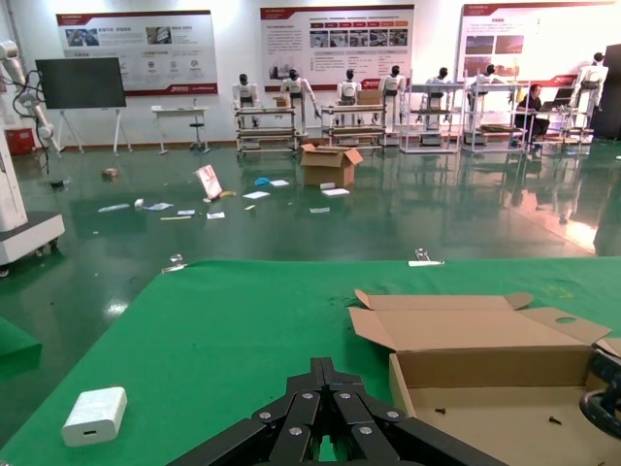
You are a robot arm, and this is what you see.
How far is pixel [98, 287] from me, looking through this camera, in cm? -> 208.5cm
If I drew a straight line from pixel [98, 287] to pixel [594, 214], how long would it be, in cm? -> 360.7cm
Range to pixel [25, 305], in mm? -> 1882mm
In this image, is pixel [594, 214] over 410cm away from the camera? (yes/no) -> No
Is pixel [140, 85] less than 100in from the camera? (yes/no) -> No
